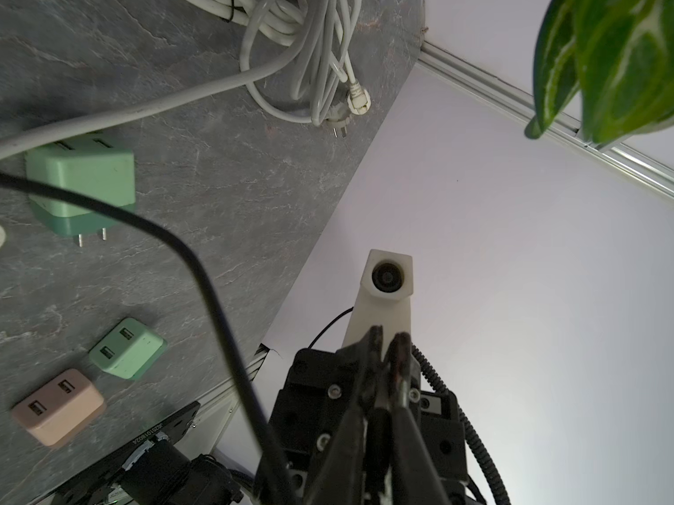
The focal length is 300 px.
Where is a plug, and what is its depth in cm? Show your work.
Location: (130, 349)
Edge pixels: (108, 332), (147, 369)
Size in the image = sqrt((147 - 108)^2 + (369 - 332)^2) = 54 px
Actual size ≈ 4.8 cm
Distance from the camera = focal length * actual size / size in the image = 300 * 4.8 / 54 = 26.7 cm
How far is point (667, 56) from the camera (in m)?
0.077
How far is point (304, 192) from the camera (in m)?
0.450
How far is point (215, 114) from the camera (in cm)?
24.1
